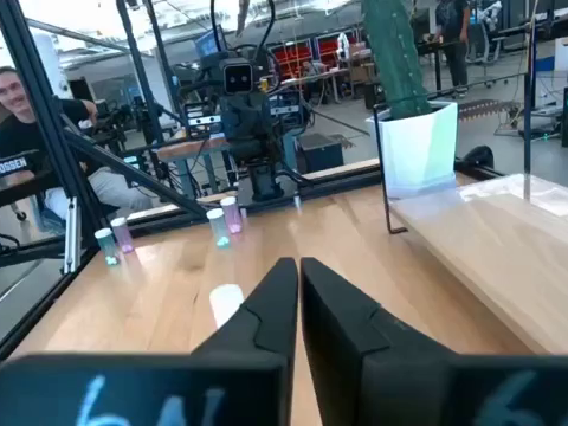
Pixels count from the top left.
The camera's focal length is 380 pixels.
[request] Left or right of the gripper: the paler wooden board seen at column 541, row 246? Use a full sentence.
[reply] For alignment with the paler wooden board seen at column 541, row 246, the direction of travel is right.
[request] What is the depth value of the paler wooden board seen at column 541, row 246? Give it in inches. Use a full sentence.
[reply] The depth at the paler wooden board seen at column 541, row 246 is 13.8 inches.
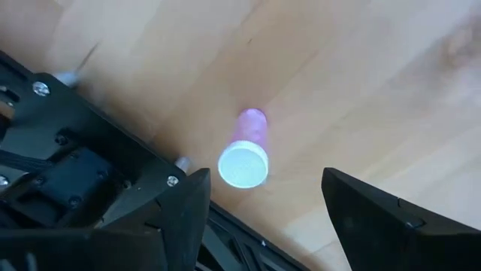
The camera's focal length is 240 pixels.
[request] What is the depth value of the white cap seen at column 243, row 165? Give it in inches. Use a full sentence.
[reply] The depth at the white cap seen at column 243, row 165 is 5.2 inches.
